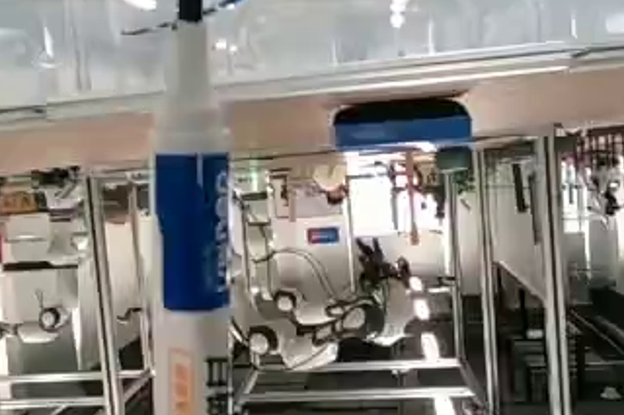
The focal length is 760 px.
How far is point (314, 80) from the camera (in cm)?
28.9
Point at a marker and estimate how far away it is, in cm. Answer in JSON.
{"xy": [192, 145], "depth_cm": 12.9}
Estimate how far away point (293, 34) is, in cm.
20.1
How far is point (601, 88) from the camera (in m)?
0.576
